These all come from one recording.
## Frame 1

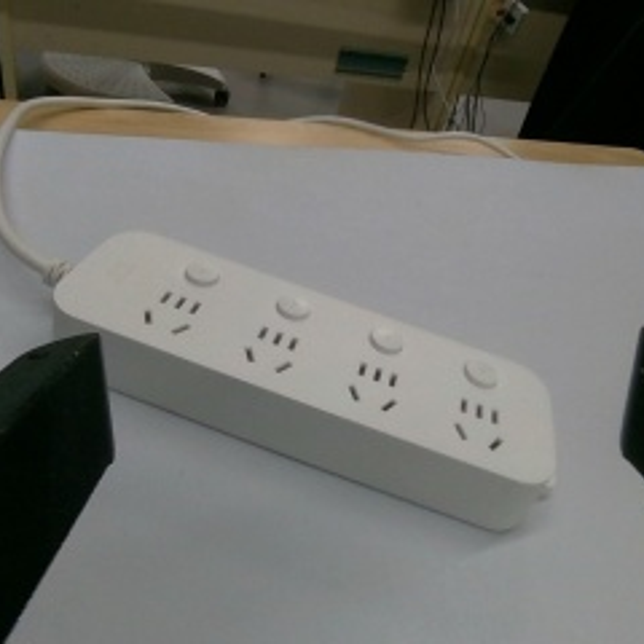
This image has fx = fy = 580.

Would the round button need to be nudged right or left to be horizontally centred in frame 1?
left
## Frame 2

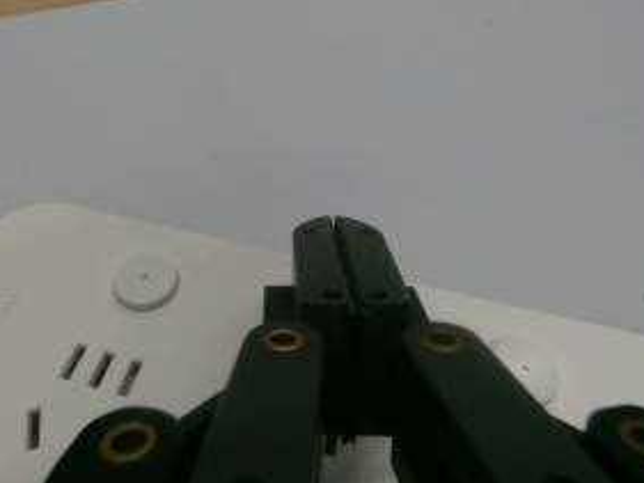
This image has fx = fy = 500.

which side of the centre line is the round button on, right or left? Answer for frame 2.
left
